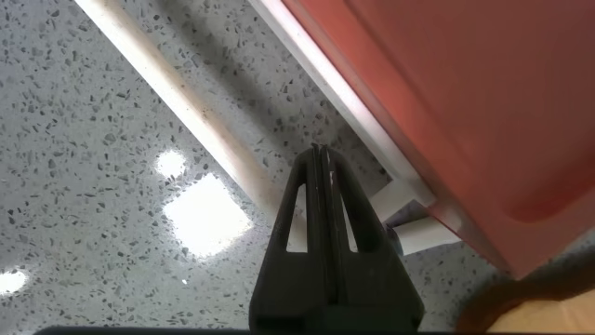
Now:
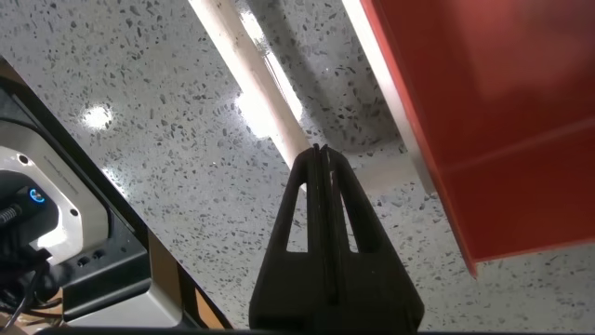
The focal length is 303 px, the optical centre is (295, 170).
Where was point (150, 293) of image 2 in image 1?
out of view
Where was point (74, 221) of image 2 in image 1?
out of view
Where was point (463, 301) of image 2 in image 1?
out of view
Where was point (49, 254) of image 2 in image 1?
out of view
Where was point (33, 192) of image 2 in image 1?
out of view
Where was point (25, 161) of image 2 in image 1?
out of view
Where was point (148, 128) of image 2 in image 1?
out of view
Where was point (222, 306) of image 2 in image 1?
out of view
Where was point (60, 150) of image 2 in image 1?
out of view
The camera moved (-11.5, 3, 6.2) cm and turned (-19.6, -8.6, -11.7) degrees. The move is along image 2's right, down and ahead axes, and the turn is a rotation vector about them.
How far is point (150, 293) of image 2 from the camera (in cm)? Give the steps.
In image 1: out of view, so can't triangulate
Depth by eye ≈ 29.9 cm
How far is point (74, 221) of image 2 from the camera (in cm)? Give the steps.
In image 1: out of view, so can't triangulate
Depth by eye ≈ 28.3 cm
